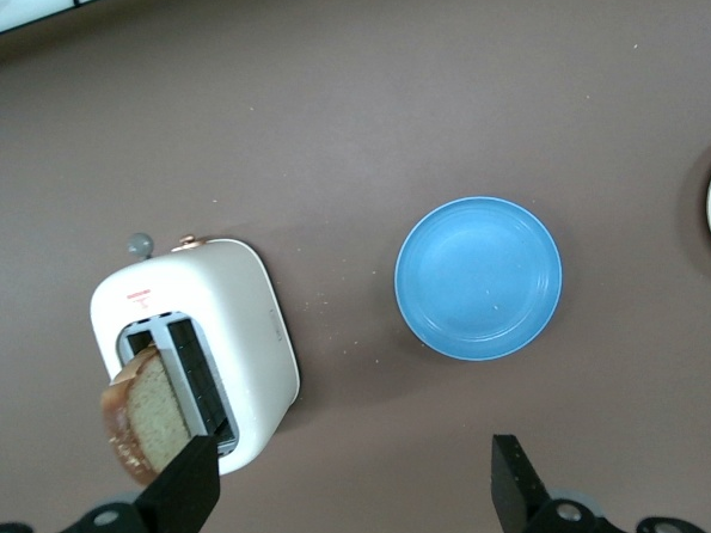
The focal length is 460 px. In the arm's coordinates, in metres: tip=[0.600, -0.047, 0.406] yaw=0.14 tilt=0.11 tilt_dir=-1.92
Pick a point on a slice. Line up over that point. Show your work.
Slice: at (148, 412)
Spot straight below the gripper: (394, 258)
Gap right in the picture: about -0.211 m
Gap up in the picture: about -0.101 m
Picture right, in the arm's axes = (cos(yaw), sin(yaw)) = (cos(0.14), sin(0.14)) = (0.990, 0.140)
Picture up, in the arm's axes = (-sin(yaw), cos(yaw)) = (-0.140, 0.990)
Move = gap right * picture right + gap up * picture up = -0.211 * (0.990, 0.140) + (-0.101) * (-0.140, 0.990) = (-0.195, -0.130) m
Target = tip + move = (0.600, -0.047) + (-0.195, -0.130) = (0.405, -0.177) m
Distance to move = sqrt((-0.195)^2 + (-0.130)^2) = 0.234 m
Lined up before the move (within 0.02 m)? 0.234 >= 0.02, so no
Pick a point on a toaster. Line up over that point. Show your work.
Toaster: at (228, 324)
Spot straight below the gripper: (394, 258)
Gap right in the picture: about -0.155 m
Gap up in the picture: about -0.037 m
Picture right, in the arm's axes = (cos(yaw), sin(yaw)) = (cos(0.14), sin(0.14)) = (0.990, 0.140)
Picture up, in the arm's axes = (-sin(yaw), cos(yaw)) = (-0.140, 0.990)
Move = gap right * picture right + gap up * picture up = -0.155 * (0.990, 0.140) + (-0.037) * (-0.140, 0.990) = (-0.148, -0.058) m
Target = tip + move = (0.600, -0.047) + (-0.148, -0.058) = (0.452, -0.105) m
Distance to move = sqrt((-0.148)^2 + (-0.058)^2) = 0.159 m
Lined up before the move (within 0.02 m)? 0.159 >= 0.02, so no
